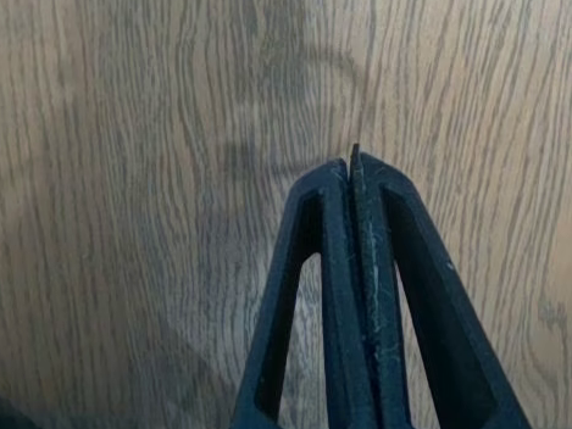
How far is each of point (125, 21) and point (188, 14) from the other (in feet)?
0.12

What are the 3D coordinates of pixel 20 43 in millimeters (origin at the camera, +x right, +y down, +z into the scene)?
(-148, -95, 431)

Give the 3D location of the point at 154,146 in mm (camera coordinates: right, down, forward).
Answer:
(-77, -40, 452)

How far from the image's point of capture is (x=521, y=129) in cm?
43.9

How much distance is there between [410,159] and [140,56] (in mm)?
162

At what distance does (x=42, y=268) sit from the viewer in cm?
48.7

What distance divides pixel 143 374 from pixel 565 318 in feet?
0.90

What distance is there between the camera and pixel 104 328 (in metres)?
0.50

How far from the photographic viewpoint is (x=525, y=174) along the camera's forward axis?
45.0 centimetres

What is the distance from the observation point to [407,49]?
0.42 metres

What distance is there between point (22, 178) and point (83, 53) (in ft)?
0.29

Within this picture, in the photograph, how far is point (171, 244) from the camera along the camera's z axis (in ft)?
1.56

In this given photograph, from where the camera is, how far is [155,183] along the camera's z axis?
0.46 metres

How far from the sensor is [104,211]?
46.9 cm

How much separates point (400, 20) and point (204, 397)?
0.27 m

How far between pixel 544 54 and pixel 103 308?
0.30 m

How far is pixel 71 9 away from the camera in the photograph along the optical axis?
0.42 m

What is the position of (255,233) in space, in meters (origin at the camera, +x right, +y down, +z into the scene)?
(-0.020, 0.011, 0.471)
